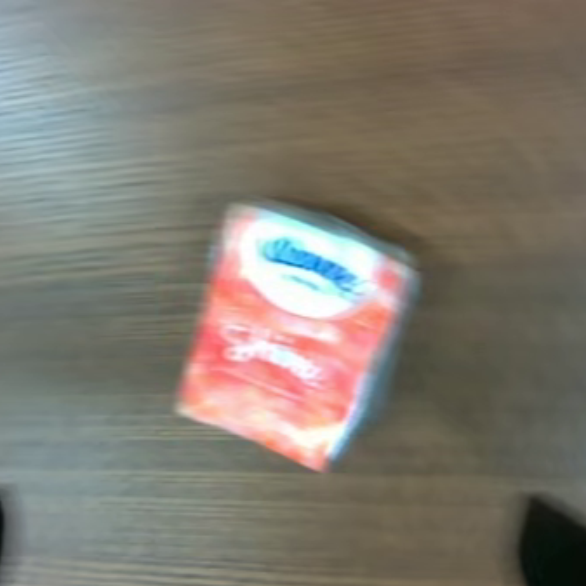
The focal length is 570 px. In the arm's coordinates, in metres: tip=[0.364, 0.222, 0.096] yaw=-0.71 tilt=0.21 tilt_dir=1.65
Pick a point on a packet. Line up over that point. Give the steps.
Packet: pixel (310, 294)
Spot straight below the gripper: (302, 350)
Error right in the picture: about 0.002 m
Error up in the picture: about 0.018 m
Picture right, in the arm's axes = (cos(yaw), sin(yaw)) = (cos(-0.71), sin(-0.71)) = (0.758, -0.652)
Picture up, in the arm's axes = (-sin(yaw), cos(yaw)) = (0.652, 0.758)
Move = error right * picture right + error up * picture up = 0.002 * (0.758, -0.652) + 0.018 * (0.652, 0.758) = (0.013, 0.012) m
New position = tip + move = (0.364, 0.222) + (0.013, 0.012) = (0.377, 0.234) m
Distance to move = sqrt(0.013^2 + 0.012^2) = 0.018 m
Lined up already (within 0.02 m)? 0.018 < 0.02, so yes
